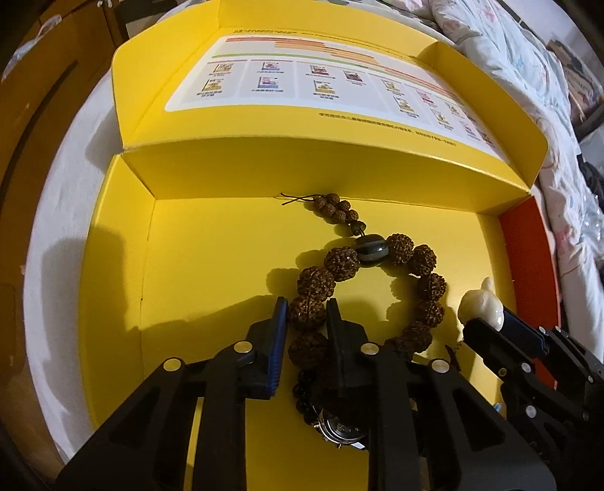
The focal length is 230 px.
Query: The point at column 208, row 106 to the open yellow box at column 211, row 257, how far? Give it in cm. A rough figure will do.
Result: Looks like 9 cm.
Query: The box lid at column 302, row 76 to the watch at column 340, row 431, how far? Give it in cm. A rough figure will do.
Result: Looks like 22 cm.
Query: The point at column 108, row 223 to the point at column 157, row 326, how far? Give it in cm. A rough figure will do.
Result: Looks like 7 cm.
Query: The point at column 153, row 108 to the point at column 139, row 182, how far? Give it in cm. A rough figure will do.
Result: Looks like 5 cm.
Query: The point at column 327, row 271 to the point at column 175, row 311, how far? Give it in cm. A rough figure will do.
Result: Looks like 9 cm.
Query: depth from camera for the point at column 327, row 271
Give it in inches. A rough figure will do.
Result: It's about 5 in away.
